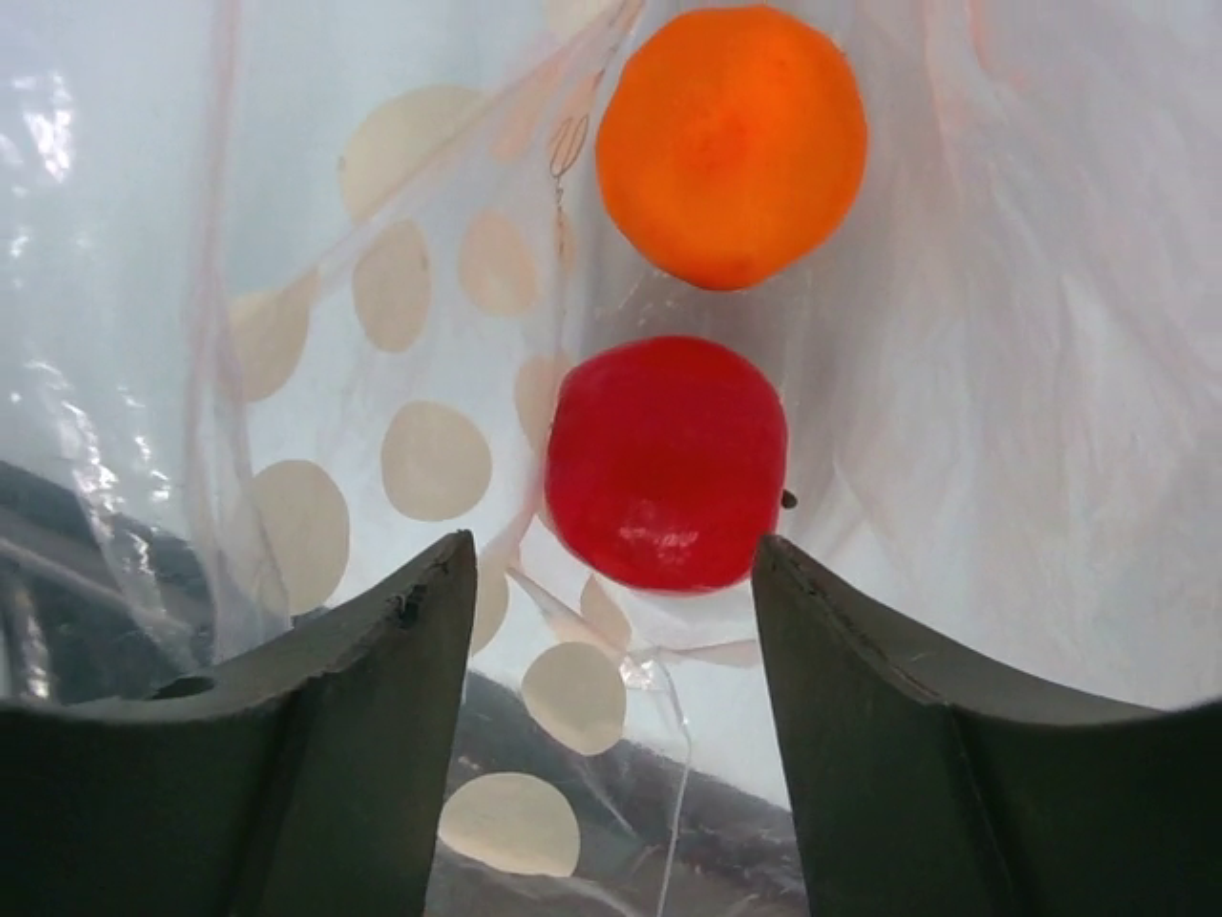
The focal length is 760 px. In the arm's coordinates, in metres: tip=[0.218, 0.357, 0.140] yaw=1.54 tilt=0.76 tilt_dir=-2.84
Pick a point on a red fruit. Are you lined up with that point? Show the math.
Red fruit: pixel (663, 478)
Spot straight below the gripper: (675, 482)
Gap right in the image: about -0.003 m
Gap up in the image: about 0.001 m
Image right, in the arm's axes = (cos(yaw), sin(yaw)) = (cos(1.54), sin(1.54)) = (0.031, 1.000)
Image up, in the arm's axes = (-sin(yaw), cos(yaw)) = (-1.000, 0.031)
Move = gap right * image right + gap up * image up = -0.003 * (0.031, 1.000) + 0.001 * (-1.000, 0.031) = (-0.001, -0.003) m
Goal = tip + move = (0.218, 0.357) + (-0.001, -0.003) = (0.217, 0.354) m
Distance to move = sqrt((-0.001)^2 + (-0.003)^2) = 0.003 m
Lined up (within 0.02 m)? 0.003 < 0.02, so yes
